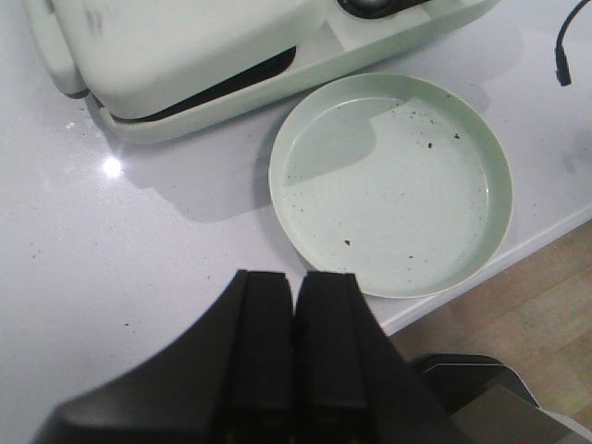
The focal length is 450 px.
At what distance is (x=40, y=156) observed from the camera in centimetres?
36.3

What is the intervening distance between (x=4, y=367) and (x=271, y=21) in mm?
286

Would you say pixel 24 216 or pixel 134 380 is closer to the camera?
pixel 134 380

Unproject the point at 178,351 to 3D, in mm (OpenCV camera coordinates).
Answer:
(-20, 25, 77)

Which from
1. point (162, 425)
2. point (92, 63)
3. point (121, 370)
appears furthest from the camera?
point (121, 370)

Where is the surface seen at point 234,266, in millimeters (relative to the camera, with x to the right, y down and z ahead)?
(-46, 47, 340)

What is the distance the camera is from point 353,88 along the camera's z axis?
0.39m

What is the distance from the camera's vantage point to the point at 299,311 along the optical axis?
100 mm

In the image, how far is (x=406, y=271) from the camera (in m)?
0.34

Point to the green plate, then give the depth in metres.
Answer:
(388,185), 0.367 metres

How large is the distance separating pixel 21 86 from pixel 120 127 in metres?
0.14

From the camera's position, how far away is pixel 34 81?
0.39m

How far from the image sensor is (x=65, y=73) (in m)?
0.29

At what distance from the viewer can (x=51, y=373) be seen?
307mm

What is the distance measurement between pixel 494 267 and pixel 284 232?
161mm

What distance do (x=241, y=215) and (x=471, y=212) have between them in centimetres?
18.0

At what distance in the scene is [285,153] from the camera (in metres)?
0.37

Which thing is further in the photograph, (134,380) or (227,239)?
(227,239)
